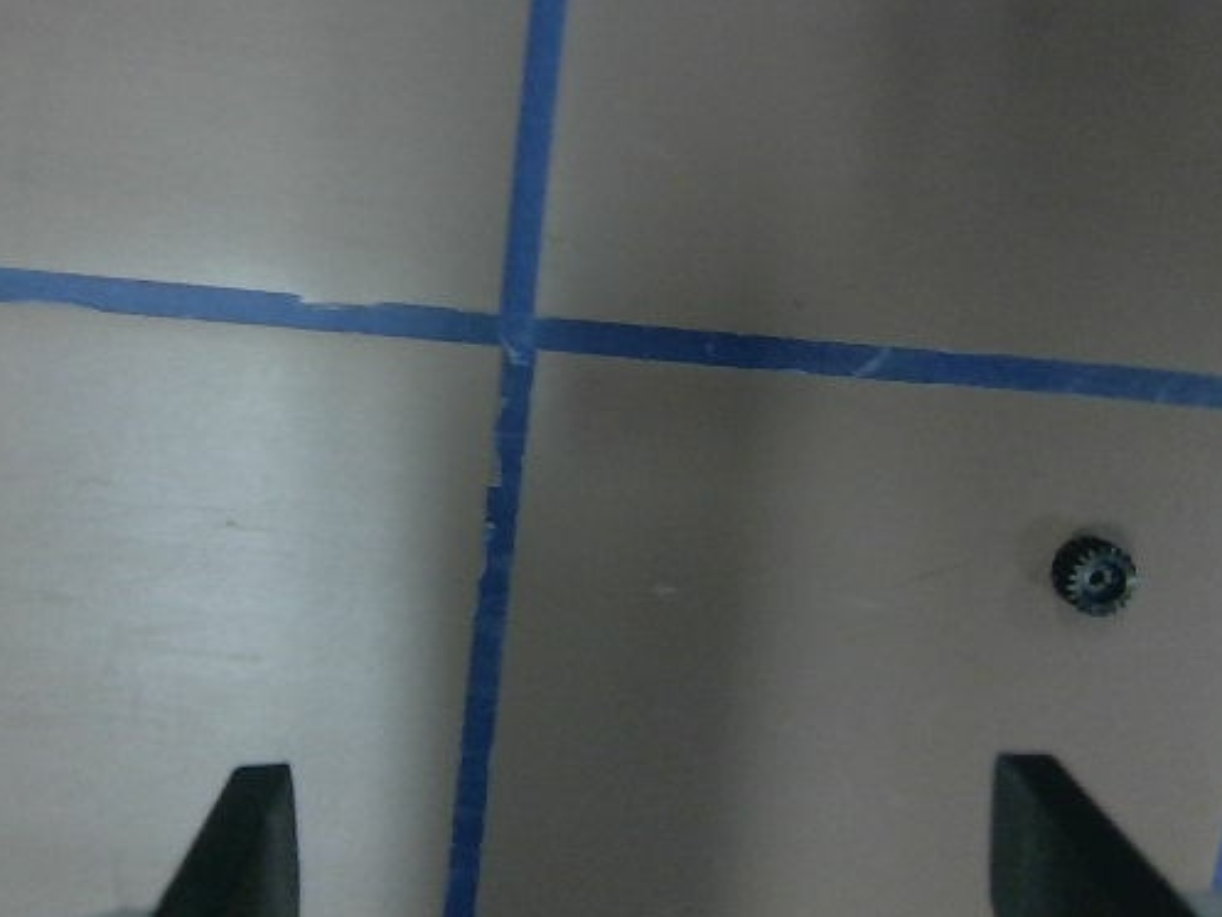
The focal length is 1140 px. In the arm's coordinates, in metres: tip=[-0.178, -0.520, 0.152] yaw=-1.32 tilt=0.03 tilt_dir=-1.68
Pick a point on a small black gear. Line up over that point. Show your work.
Small black gear: pixel (1095, 574)
Where the gripper would land: (577, 498)
Gap right in the picture ≈ 0.152 m
Gap up in the picture ≈ -0.026 m
Picture right, in the arm's axes = (cos(yaw), sin(yaw)) = (cos(-1.32), sin(-1.32)) = (0.248, -0.969)
Picture up, in the arm's axes = (-sin(yaw), cos(yaw)) = (0.969, 0.248)
Move = gap right × picture right + gap up × picture up = 0.152 × (0.248, -0.969) + (-0.026) × (0.969, 0.248) = (0.013, -0.154) m
Target = tip + move = (-0.178, -0.520) + (0.013, -0.154) = (-0.165, -0.674) m
Distance to move = √(0.013² + (-0.154)²) = 0.155 m
Lined up to begin with (within 0.02 m)? 0.155 ≥ 0.02, so no
